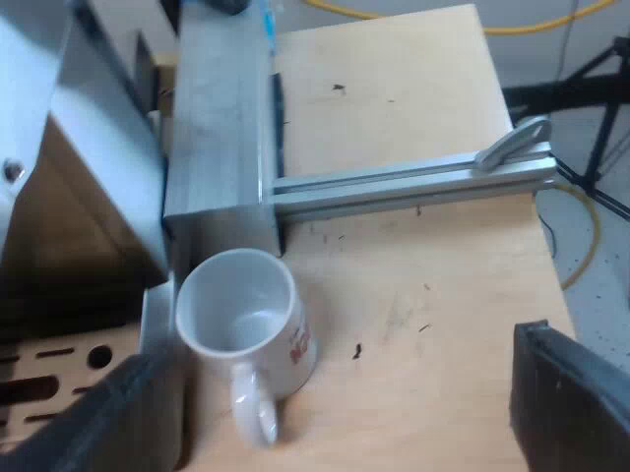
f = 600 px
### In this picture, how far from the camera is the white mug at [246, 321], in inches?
18.5

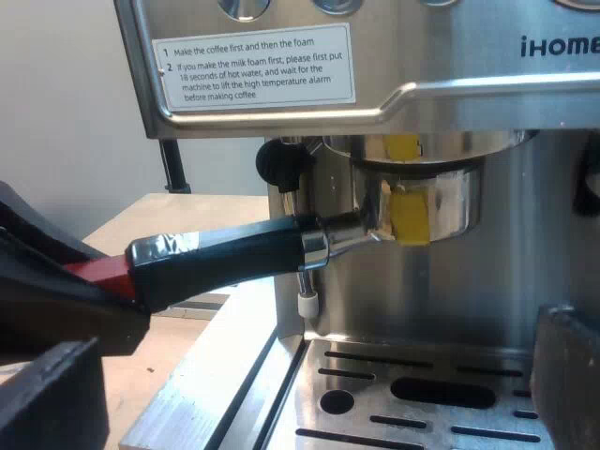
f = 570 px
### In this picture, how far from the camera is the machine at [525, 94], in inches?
6.9

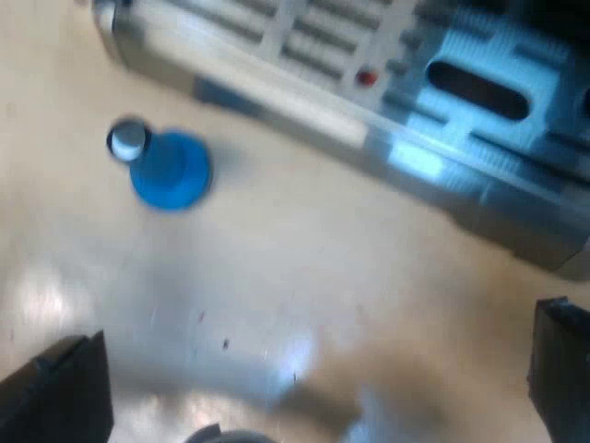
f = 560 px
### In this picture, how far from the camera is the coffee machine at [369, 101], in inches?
11.6

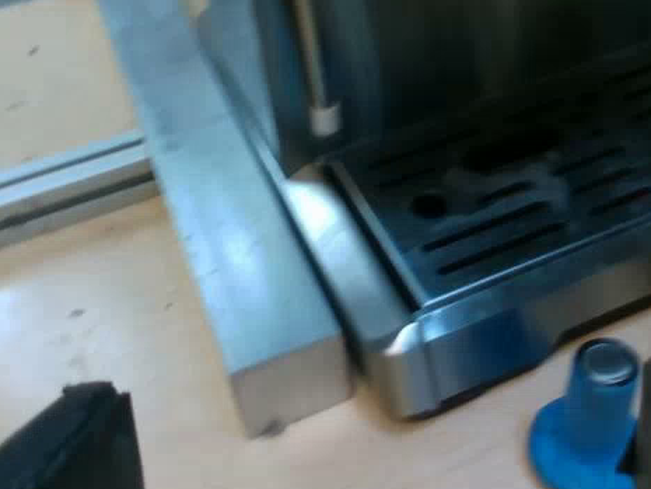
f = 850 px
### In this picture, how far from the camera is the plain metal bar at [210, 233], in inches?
16.5

